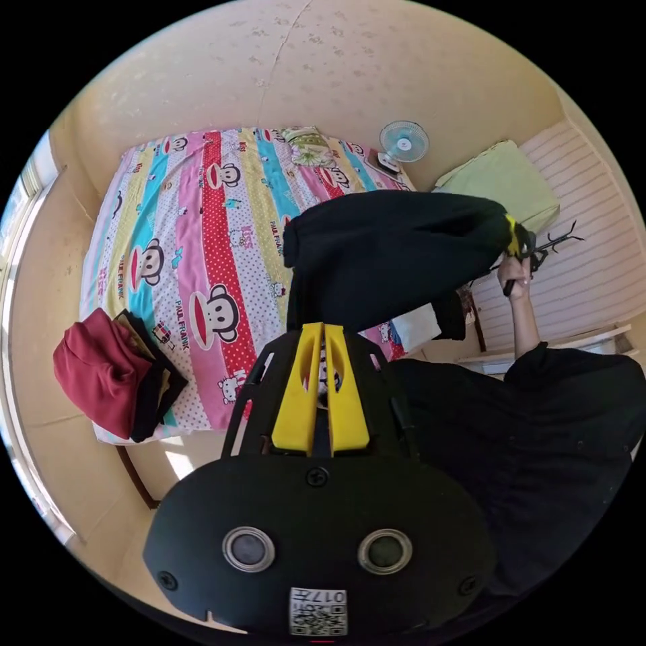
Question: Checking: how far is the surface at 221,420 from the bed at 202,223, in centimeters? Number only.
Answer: 70.1

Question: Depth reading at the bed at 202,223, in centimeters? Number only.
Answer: 55.7

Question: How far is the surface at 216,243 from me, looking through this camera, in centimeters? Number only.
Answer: 57.0

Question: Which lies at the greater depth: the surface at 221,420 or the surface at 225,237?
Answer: surface at 225,237

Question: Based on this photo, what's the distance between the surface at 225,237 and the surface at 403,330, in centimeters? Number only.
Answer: 77.9

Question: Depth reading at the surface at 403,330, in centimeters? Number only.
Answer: 73.7

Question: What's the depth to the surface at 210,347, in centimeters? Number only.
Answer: 51.9

